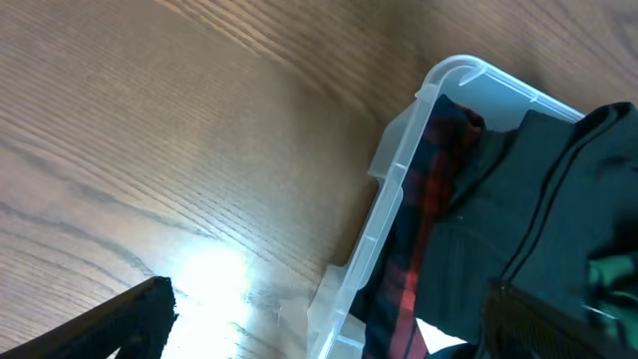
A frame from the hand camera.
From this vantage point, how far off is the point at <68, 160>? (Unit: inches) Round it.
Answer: It's roughly 12 in from the lens.
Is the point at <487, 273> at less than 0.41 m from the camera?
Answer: Yep
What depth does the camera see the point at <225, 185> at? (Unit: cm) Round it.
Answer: The point at <225, 185> sits about 33 cm away.
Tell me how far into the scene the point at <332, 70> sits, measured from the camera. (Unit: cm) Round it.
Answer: About 34 cm from the camera.
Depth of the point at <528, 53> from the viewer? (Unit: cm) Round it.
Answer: Somewhere near 37 cm.
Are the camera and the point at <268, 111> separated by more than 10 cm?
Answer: Yep
